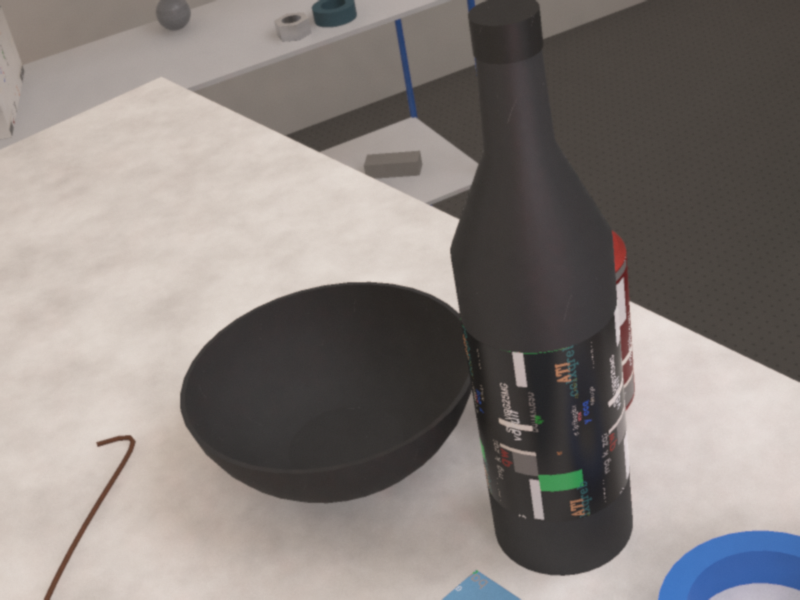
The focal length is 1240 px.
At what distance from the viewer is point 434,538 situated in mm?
693

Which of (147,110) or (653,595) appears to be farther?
(147,110)

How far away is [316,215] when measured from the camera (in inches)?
39.50

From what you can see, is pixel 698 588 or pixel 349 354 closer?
pixel 698 588

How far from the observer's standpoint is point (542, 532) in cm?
64.1

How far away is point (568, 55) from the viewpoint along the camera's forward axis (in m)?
3.273

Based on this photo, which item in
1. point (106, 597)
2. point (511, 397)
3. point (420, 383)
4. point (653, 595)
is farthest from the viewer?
point (420, 383)

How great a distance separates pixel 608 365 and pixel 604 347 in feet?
0.041

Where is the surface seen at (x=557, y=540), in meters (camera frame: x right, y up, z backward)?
(0.081, -0.124, -0.642)

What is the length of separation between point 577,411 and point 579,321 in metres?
0.052

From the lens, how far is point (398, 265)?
0.924m

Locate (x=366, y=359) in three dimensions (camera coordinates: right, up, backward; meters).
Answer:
(-0.022, -0.038, -0.804)

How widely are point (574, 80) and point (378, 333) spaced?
8.067ft

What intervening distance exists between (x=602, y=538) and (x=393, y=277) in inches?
12.58

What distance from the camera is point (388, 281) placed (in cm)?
90.9

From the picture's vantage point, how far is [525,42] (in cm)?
51.0

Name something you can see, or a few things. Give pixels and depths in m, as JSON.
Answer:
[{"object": "bowl", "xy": [329, 390], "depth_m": 0.802}]

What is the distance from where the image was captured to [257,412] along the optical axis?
2.566 ft
